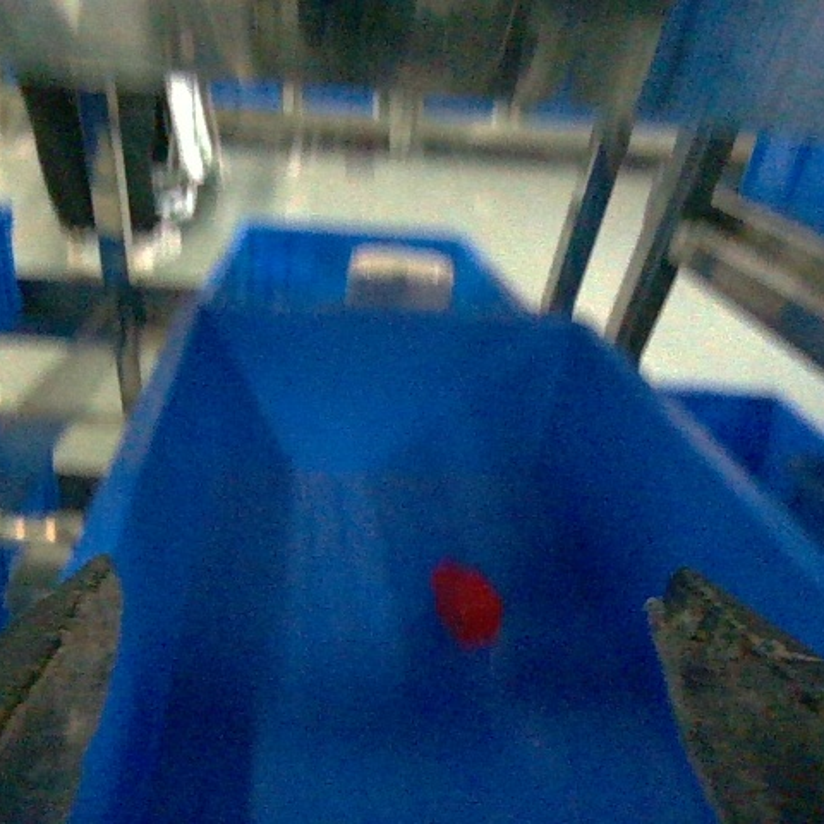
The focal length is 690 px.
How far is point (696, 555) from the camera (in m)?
0.417
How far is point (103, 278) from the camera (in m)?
0.991
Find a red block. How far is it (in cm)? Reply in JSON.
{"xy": [464, 603], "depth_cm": 48.7}
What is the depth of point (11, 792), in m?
0.071
